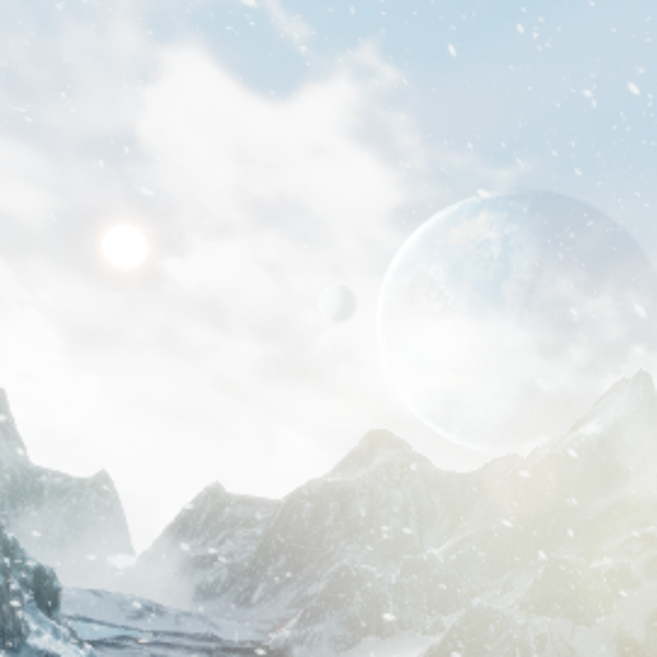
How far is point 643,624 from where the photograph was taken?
148 ft

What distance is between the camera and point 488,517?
2682 inches

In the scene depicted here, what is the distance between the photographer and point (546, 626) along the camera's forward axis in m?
45.6

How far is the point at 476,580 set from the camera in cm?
6073

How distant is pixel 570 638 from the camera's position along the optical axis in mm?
44432

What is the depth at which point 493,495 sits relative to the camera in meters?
74.2

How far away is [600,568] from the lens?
52.0 metres

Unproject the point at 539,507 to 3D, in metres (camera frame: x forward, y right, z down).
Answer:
(66.34, 19.26, 16.52)

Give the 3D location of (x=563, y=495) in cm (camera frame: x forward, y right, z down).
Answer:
(6702, 2170, 1561)

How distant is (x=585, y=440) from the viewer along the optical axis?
73207 mm

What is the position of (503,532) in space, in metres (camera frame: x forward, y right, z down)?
(65.55, 15.76, 18.45)

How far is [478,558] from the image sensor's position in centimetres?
6279
